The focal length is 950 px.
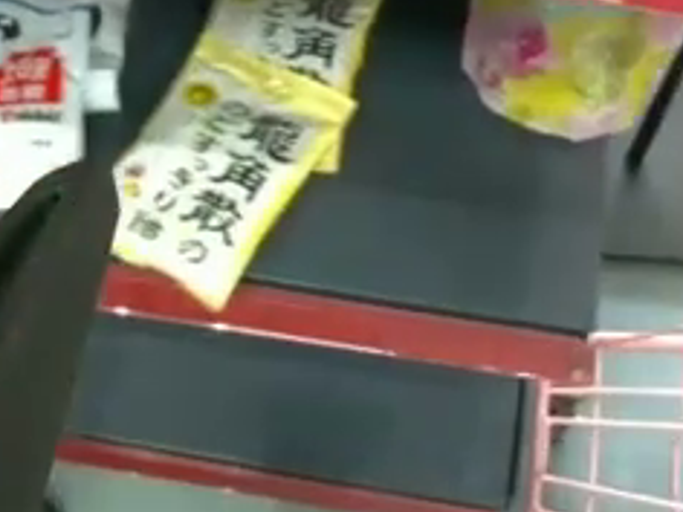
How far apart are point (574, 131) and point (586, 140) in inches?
0.81

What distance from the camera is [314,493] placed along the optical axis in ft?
3.383

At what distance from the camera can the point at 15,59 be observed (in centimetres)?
70.0

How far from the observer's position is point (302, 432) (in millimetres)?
1027

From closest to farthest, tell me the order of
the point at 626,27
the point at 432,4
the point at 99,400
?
the point at 626,27 < the point at 432,4 < the point at 99,400

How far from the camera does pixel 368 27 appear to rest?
2.460 feet

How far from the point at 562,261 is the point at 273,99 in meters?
0.246

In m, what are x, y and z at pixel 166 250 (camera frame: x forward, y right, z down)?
(0.664, -0.120, -0.004)

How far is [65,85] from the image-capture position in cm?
69.6

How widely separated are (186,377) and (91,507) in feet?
0.693

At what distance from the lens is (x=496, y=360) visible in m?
0.682

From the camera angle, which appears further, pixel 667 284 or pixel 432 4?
pixel 667 284

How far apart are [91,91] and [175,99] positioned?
61mm

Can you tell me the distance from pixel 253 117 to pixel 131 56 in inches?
4.80

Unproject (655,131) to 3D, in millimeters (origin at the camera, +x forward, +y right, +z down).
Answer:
(1253, 422, -167)

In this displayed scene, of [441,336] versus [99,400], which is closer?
[441,336]

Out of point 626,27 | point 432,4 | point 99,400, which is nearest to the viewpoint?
point 626,27

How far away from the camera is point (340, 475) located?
101.1cm

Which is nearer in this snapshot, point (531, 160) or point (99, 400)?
point (531, 160)

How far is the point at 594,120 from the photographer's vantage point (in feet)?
2.283

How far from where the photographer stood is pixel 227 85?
719 mm

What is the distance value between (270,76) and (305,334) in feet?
0.645

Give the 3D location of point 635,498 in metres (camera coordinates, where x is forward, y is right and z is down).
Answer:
(1.099, 0.342, 0.284)
